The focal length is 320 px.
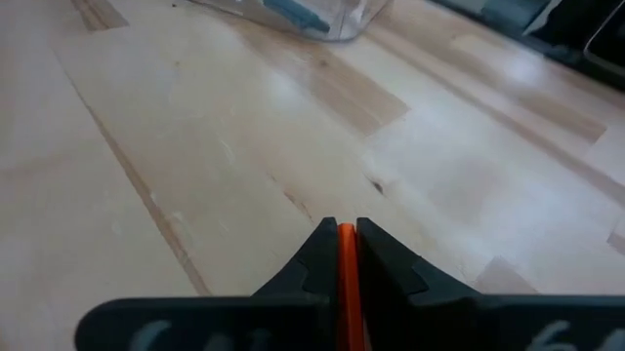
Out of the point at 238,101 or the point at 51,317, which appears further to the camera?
the point at 238,101

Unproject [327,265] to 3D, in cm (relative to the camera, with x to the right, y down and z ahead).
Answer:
(0.3, 1.9, 7.0)

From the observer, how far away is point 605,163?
0.491 feet

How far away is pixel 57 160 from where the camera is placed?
110mm

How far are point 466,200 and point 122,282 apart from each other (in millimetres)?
120

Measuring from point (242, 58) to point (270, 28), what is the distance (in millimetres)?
38

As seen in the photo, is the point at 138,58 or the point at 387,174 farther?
the point at 138,58

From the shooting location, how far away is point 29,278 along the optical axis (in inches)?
3.33

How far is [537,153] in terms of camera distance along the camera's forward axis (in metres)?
0.147

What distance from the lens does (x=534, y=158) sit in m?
0.145

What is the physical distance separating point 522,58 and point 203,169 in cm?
21.8

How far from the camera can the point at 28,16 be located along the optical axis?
16.6 cm

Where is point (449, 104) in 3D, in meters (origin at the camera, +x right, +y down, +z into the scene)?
(0.069, -0.039, 0.163)

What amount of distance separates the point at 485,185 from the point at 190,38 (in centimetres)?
16.6

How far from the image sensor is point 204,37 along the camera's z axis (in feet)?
0.574

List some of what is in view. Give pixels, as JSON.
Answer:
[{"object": "pen", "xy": [346, 278]}]

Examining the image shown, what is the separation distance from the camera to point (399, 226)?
0.111 m

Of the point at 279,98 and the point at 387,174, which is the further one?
the point at 279,98
